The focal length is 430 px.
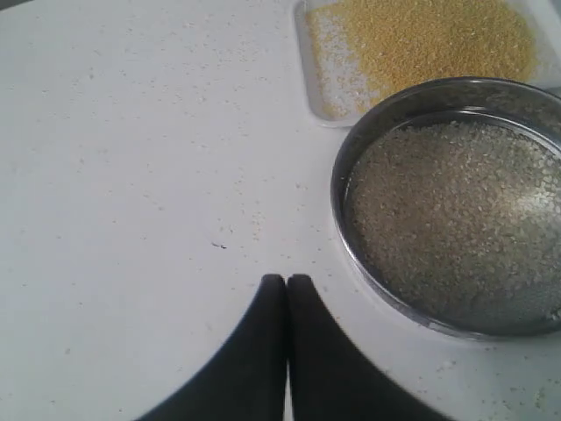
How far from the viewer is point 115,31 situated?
21.50 inches

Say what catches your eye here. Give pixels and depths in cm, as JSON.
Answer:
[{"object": "yellow grains", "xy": [429, 34], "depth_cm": 43.8}, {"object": "tray", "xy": [305, 62], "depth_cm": 46.1}, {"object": "sieve", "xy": [351, 167], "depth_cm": 37.4}]

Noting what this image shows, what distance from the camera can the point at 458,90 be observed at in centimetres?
36.3

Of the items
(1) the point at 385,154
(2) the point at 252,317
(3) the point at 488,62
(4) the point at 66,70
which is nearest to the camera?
(2) the point at 252,317

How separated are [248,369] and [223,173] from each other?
34.7cm

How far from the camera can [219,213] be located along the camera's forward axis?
39.1 cm

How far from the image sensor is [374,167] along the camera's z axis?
1.226 feet

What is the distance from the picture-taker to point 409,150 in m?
0.377

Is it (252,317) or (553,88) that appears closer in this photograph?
(252,317)

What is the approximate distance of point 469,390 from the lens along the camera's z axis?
289 mm

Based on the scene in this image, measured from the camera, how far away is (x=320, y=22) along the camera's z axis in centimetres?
48.4

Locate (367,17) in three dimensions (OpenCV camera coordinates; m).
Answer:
(0.096, -0.187, 0.470)

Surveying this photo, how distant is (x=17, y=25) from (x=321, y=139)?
1.543 ft

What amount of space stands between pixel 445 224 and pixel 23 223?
38.9cm

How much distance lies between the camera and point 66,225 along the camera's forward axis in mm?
413

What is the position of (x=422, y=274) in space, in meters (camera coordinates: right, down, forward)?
(0.107, 0.063, 0.324)

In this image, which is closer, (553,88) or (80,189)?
(553,88)

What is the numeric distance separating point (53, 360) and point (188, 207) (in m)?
0.161
